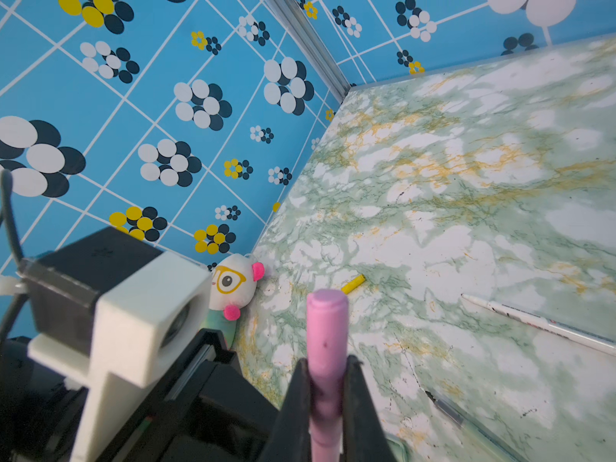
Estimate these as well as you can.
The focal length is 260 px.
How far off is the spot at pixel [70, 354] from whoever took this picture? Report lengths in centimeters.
8.9cm
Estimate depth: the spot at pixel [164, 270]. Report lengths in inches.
3.7in
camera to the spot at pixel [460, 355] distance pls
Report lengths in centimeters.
26.9cm
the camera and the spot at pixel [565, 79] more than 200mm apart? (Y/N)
Y
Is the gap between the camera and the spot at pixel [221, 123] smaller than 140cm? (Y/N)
Y
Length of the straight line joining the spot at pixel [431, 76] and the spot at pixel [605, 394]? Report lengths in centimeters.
50.1cm
